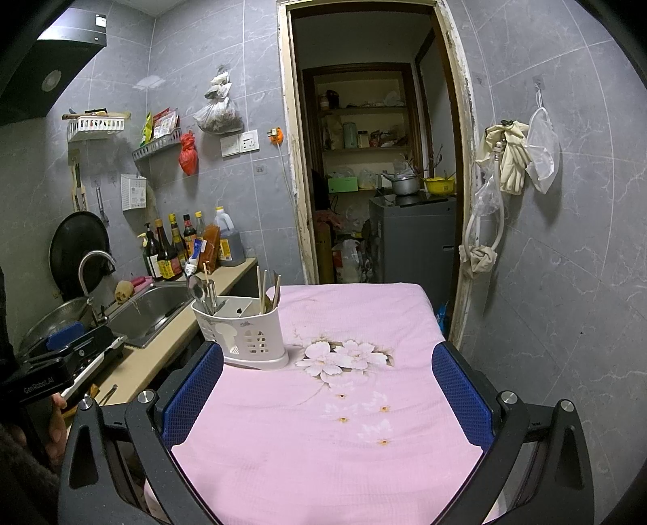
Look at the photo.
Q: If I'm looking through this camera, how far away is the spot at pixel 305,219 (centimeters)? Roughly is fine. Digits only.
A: 101
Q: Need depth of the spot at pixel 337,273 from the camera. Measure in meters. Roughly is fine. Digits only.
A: 2.04
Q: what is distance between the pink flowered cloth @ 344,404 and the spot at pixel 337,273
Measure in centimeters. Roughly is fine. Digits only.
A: 169
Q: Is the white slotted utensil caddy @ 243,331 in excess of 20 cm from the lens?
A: Yes
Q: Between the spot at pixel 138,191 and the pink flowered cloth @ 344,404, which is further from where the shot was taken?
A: spot at pixel 138,191
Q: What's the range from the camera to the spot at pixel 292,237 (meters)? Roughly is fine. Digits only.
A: 1.03
